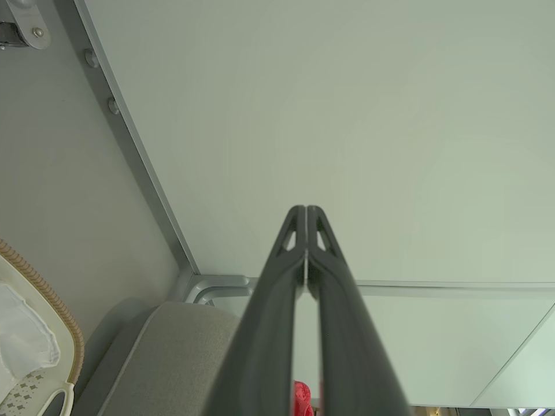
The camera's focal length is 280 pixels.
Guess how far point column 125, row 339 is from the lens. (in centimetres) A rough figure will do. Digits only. 64
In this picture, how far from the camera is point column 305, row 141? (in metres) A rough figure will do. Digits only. 0.60
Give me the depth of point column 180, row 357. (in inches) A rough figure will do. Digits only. 23
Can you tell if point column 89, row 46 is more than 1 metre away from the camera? No.
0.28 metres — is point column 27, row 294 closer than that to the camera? No.
